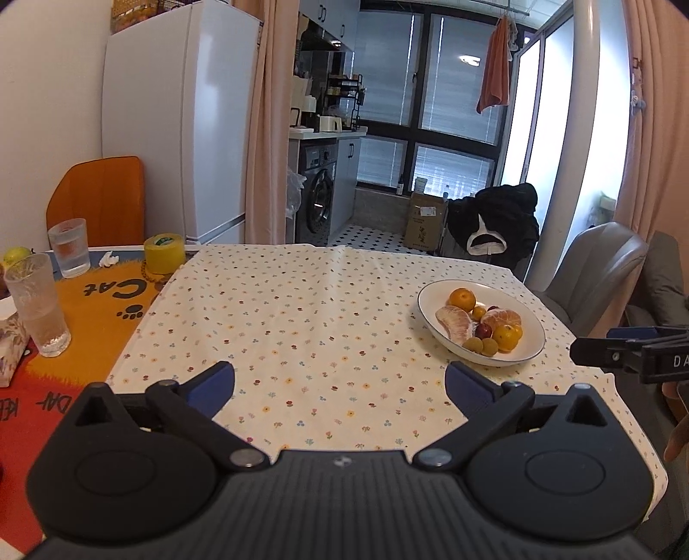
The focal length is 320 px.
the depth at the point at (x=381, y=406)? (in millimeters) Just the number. 324
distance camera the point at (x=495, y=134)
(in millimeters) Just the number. 2363
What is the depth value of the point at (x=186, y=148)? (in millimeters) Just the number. 868
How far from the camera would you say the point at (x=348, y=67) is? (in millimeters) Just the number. 2512
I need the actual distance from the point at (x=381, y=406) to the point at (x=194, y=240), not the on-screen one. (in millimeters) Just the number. 934
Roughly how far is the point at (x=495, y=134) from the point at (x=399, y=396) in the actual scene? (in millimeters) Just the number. 2823
